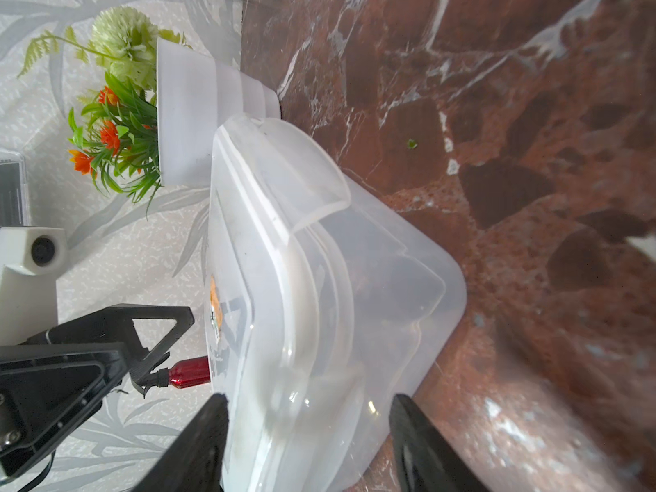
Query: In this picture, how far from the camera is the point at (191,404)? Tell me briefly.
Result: Close to 644 mm.
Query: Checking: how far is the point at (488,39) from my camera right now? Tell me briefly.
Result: Roughly 109 mm.
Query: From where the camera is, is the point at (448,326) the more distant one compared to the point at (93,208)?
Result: No
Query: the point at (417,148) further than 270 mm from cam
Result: No
